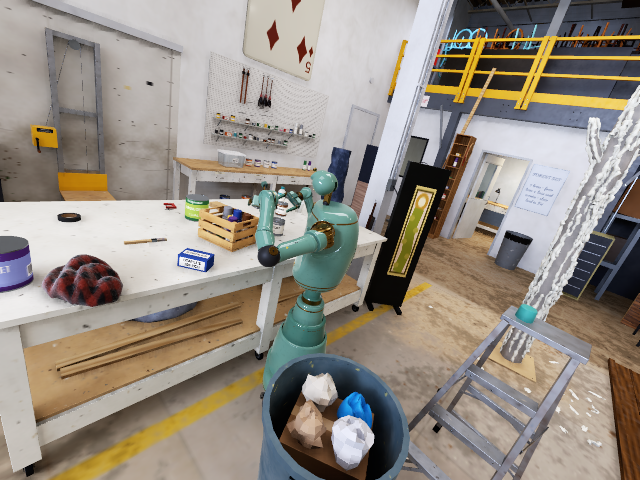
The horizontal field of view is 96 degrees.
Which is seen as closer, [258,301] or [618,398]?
[258,301]

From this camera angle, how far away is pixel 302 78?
5415 mm

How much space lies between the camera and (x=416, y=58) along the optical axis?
281.3 centimetres

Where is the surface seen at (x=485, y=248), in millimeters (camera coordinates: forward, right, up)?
(7021, 4015, -206)

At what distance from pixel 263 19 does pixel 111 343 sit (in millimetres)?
4924

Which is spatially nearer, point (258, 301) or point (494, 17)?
point (258, 301)

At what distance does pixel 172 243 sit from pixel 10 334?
2.754ft

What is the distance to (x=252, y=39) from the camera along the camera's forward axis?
449.8 centimetres

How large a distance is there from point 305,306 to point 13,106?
388.1 centimetres

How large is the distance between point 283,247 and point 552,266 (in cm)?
269.2

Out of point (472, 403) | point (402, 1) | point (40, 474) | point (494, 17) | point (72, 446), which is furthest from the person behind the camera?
point (494, 17)

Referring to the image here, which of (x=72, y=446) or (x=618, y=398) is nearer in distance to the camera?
(x=72, y=446)

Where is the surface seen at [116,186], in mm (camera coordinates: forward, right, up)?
(4007, -2818, 741)

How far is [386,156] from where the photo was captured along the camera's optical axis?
3147mm

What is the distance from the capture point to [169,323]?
1.97 metres

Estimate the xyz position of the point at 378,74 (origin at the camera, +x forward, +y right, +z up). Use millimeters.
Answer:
(6893, 1393, 3942)

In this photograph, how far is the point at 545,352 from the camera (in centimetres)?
326.9

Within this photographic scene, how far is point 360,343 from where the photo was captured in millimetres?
2710

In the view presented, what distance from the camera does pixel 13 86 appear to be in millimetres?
3009

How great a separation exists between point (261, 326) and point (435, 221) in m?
5.95

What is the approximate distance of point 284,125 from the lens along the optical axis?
18.198ft

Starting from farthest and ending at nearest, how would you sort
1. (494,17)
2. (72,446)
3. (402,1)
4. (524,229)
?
(494,17) > (402,1) > (524,229) > (72,446)

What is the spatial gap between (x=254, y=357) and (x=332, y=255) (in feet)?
4.27
